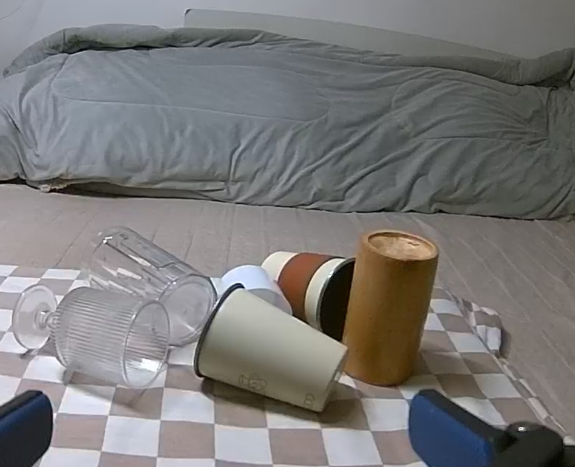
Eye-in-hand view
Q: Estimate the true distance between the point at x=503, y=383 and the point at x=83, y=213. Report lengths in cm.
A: Around 82.0cm.
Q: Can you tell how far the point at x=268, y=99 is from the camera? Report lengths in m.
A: Around 1.240m.
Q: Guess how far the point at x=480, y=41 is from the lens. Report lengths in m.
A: Around 1.546m.
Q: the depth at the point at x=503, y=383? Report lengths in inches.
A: Around 18.7in.
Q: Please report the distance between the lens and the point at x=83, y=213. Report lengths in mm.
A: Around 1010mm.
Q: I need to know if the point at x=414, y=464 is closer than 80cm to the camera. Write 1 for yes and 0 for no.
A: 1
